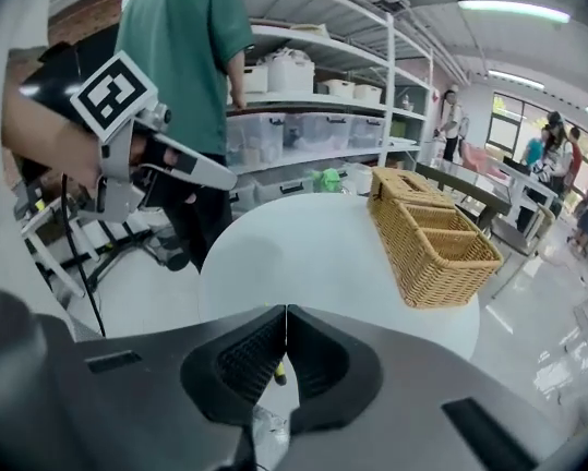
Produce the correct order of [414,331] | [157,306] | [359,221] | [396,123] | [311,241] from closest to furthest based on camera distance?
[414,331] → [311,241] → [359,221] → [157,306] → [396,123]

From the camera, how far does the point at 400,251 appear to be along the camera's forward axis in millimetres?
230

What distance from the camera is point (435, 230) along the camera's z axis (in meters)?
0.19

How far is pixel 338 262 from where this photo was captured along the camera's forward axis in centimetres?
27.3

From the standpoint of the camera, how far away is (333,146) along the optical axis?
1.22m

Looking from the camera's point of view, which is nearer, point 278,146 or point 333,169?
point 278,146

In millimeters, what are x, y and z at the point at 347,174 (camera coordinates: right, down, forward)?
(463, -519, 1340)

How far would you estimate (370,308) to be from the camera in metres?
0.20

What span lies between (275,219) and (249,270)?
15.3 cm

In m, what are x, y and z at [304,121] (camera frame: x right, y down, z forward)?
(0.083, -0.817, 1.041)

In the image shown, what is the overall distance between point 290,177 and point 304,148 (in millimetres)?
305

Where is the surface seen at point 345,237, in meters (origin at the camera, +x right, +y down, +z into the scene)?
(0.102, 0.004, 0.323)

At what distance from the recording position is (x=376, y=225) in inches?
13.33

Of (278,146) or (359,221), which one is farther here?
(278,146)

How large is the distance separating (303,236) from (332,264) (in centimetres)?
8.8

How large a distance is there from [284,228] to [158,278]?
4.005 feet

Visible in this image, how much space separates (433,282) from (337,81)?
1498 millimetres

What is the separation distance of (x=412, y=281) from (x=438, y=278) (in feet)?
0.12

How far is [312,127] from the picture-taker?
1.06 meters

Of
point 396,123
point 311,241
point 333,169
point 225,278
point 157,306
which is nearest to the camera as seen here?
point 225,278

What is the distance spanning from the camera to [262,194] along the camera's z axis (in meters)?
1.09

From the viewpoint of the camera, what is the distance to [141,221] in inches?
48.38

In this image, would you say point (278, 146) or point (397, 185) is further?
point (278, 146)
